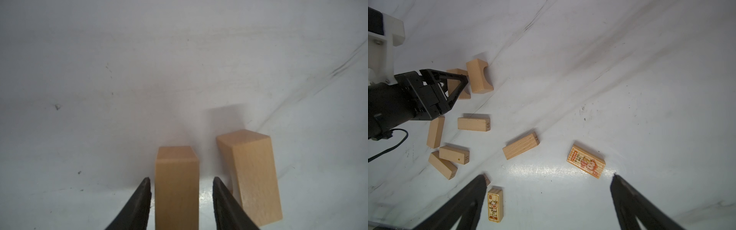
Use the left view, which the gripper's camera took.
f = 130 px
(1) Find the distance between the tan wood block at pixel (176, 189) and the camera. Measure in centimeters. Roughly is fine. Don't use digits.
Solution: Eight centimetres
